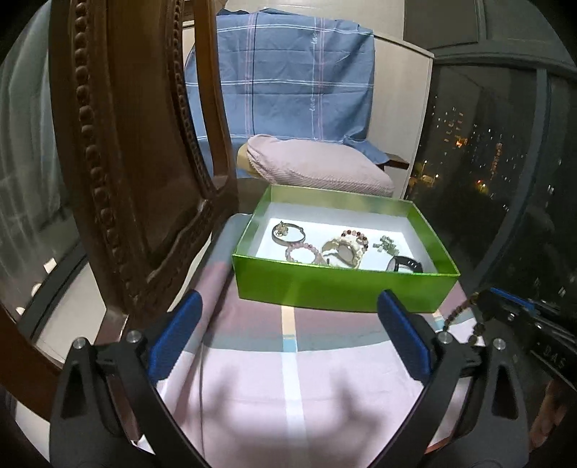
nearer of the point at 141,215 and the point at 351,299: the point at 141,215
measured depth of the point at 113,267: 113 mm
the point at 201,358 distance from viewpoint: 185 mm
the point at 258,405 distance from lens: 154 mm
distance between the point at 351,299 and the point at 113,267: 237 mm
